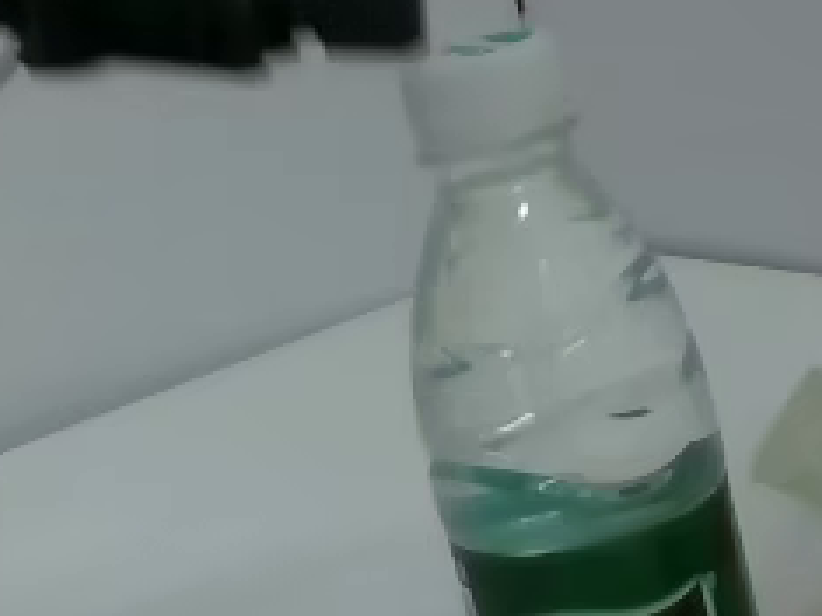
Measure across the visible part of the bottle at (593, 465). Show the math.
Physical span ≈ 5.7 cm
Opposite edges: (440, 500), (720, 437)
Span in the image = √((720 - 440)² + (500 - 437)²) = 287 px
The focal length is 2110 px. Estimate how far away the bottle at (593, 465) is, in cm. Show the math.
Distance from the camera = focal length × physical span / span in the image = 2110 × 5.7 / 287 = 41.9 cm
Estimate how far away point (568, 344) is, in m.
0.40
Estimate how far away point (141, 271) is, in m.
0.93
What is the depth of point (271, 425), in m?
0.85
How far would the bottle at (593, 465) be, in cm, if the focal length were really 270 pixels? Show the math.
Distance from the camera = focal length × physical span / span in the image = 270 × 5.7 / 287 = 5.4 cm
